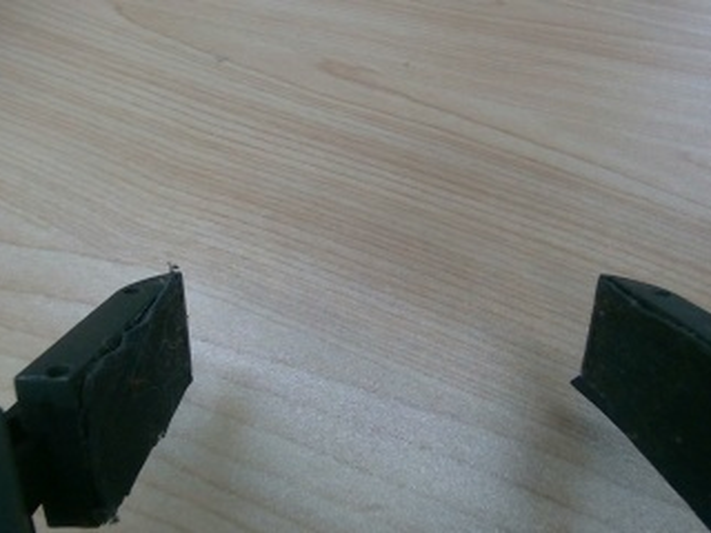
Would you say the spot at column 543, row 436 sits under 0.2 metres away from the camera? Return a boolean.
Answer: true
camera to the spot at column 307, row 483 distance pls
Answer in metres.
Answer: 0.101
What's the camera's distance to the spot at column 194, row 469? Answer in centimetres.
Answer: 10.3
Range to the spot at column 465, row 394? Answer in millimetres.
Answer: 110
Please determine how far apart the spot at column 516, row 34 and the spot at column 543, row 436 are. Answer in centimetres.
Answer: 14.0
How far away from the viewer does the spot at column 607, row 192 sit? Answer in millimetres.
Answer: 139
